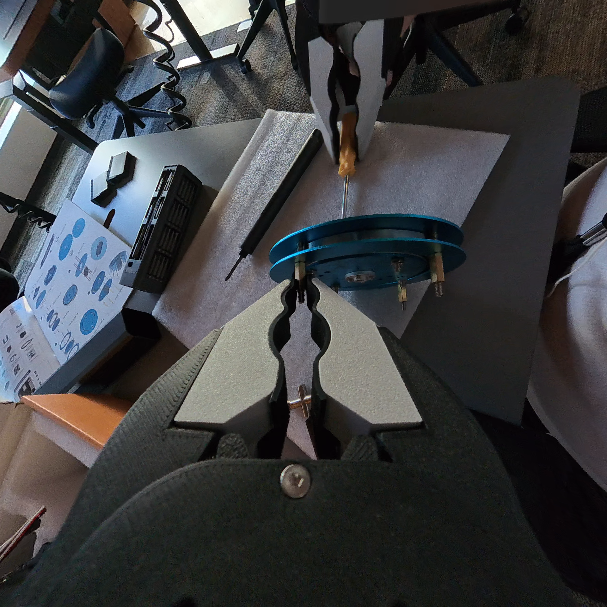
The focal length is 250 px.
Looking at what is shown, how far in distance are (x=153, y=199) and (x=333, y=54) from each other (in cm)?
26.2

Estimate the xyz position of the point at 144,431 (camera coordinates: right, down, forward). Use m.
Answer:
(-0.039, 0.032, 0.063)

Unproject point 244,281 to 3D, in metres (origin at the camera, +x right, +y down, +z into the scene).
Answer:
(-0.066, -0.024, 0.284)

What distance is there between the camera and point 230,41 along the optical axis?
1.74m

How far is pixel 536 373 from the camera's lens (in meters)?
0.20

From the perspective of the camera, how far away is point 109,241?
405 millimetres

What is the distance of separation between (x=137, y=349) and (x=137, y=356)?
17 mm

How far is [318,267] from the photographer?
0.15 m

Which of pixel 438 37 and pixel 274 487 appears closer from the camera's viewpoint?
pixel 274 487

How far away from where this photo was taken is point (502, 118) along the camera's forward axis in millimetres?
220

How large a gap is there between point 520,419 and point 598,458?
7.2 centimetres

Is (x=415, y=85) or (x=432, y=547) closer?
(x=432, y=547)

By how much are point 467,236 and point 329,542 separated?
230 mm

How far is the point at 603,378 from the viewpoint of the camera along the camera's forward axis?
0.16 meters

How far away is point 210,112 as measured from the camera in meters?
1.62

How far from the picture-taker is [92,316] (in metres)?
0.38

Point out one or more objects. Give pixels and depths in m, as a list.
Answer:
- yellow-handled screwdriver [347,157]: 0.251 m
- blue disc assembly [366,251]: 0.126 m
- black pen-shaped driver [279,200]: 0.279 m
- small threaded post [301,279]: 0.134 m
- white foam sheet [427,170]: 0.232 m
- black bit case [164,229]: 0.324 m

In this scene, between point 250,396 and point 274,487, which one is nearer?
point 274,487
